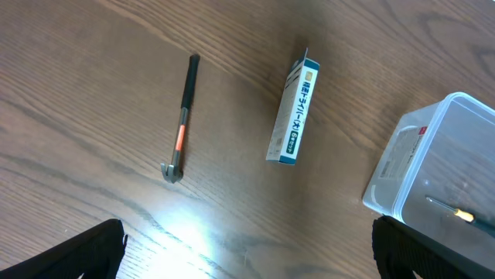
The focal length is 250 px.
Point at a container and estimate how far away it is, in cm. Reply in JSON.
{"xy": [437, 161], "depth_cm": 40.5}
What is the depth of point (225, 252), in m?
0.361
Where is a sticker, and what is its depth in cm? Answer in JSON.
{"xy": [410, 136], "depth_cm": 34.8}
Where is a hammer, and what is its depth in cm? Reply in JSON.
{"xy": [172, 173], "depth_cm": 31.3}
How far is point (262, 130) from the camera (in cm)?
38.1
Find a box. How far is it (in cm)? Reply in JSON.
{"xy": [303, 73], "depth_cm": 31.3}
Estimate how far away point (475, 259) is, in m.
0.398
